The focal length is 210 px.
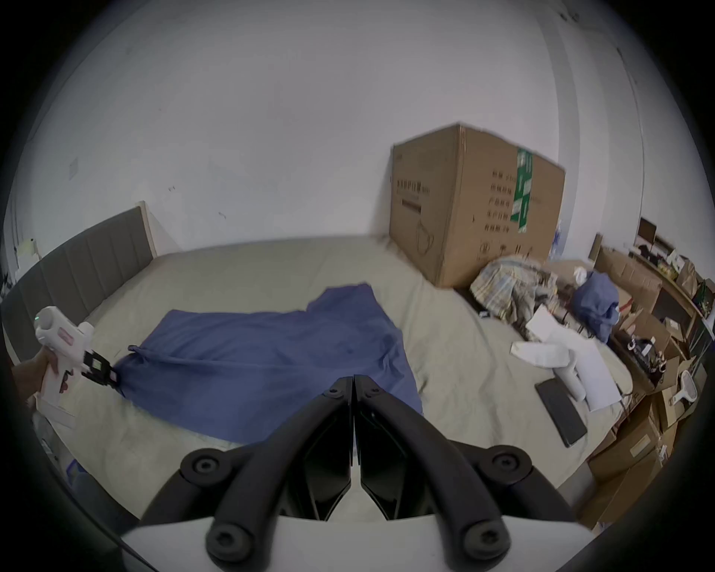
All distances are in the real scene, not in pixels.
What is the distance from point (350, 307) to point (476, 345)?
310 mm

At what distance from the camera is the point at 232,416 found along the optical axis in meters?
0.261

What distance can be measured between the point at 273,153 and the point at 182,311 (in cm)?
83.0

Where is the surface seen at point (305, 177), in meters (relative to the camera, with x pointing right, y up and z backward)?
(-0.258, 0.545, -0.947)

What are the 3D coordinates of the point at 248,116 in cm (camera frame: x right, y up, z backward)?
(-53.9, 84.5, -73.2)

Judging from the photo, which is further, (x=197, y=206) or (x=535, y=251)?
(x=197, y=206)

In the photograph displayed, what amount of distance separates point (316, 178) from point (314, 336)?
839mm

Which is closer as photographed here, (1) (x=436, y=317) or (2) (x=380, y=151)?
(1) (x=436, y=317)

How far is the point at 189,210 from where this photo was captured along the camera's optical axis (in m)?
0.906

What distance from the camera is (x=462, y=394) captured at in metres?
0.307

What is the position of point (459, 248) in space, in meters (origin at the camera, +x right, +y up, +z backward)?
(0.298, 0.112, -0.568)

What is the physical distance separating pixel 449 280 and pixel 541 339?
0.329 metres

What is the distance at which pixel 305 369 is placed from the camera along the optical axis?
358mm

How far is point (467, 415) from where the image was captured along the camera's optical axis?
0.272 metres

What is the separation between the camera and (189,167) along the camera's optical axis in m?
0.789

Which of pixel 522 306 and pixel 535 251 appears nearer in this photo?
pixel 522 306

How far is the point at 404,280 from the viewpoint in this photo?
2.181 ft

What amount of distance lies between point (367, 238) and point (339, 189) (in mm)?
294

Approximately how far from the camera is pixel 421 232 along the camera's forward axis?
721 millimetres

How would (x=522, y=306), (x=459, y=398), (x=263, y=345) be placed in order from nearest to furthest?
(x=459, y=398), (x=263, y=345), (x=522, y=306)

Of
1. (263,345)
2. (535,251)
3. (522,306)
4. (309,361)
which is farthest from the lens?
(535,251)

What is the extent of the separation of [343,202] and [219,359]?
3.025 feet

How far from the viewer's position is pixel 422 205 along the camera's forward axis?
0.692 metres
